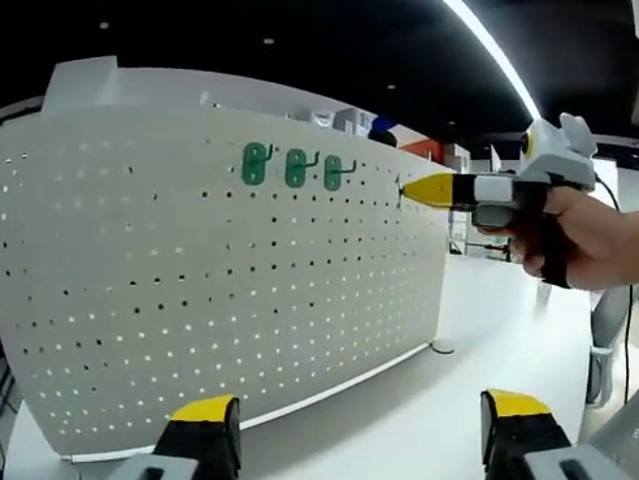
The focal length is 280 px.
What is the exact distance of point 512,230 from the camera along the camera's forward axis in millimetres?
201

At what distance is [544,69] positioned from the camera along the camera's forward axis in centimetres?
192.3

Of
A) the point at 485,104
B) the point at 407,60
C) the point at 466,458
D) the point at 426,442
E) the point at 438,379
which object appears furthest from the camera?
the point at 485,104

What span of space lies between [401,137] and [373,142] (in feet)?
13.852

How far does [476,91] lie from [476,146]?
76.14 inches

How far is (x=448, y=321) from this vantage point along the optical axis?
64.5cm

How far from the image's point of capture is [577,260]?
0.164 meters

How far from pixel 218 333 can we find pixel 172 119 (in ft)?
0.733

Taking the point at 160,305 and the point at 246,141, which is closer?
the point at 160,305

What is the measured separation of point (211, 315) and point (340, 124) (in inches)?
111.03

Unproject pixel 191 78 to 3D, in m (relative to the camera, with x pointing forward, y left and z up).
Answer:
(2.215, 1.337, 1.639)

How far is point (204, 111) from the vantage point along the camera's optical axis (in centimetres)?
23.8

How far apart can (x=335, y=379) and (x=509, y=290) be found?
946mm

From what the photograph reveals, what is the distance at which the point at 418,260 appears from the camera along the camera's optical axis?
1.520 ft

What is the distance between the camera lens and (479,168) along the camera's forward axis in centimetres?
480.5

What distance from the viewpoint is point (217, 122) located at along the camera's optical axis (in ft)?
0.815

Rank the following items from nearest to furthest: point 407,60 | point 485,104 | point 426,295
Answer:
point 426,295
point 407,60
point 485,104

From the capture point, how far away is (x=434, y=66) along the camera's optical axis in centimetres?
250.3

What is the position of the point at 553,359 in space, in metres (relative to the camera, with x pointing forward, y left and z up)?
(0.379, -0.489, -0.242)

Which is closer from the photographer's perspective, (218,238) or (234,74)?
(218,238)

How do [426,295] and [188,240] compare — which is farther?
[426,295]

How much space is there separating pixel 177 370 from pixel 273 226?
189mm

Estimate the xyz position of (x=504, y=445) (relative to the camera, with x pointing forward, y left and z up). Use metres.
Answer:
(0.051, -0.054, -0.061)
